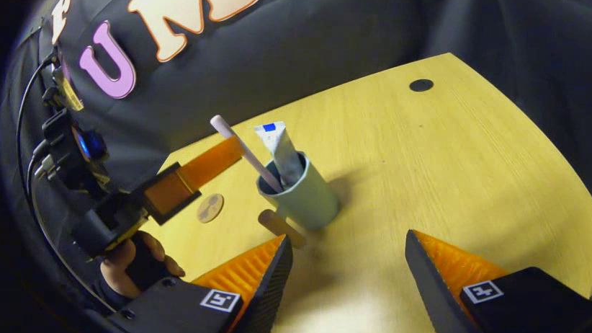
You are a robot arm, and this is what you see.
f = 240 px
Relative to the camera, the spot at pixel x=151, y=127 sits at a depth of 73.7 centimeters.
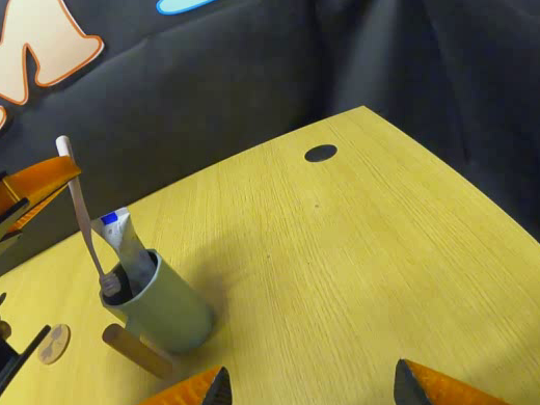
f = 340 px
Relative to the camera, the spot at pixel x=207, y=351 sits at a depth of 29.2 centimeters.
